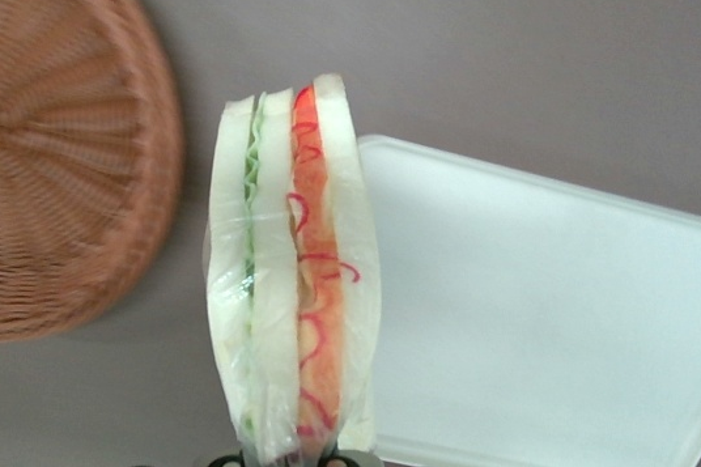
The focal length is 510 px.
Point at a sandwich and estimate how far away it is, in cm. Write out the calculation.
Location: (293, 284)
Endpoints: (209, 327), (379, 319)
Size in the image = √((379 − 209)² + (327 − 319)²) = 170 px
Real size ≈ 4.3 cm
Depth = focal length × real size / size in the image = 510 × 4.3 / 170 = 12.9 cm
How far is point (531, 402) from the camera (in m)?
0.433
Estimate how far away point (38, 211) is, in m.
0.369
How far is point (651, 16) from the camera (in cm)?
33.8
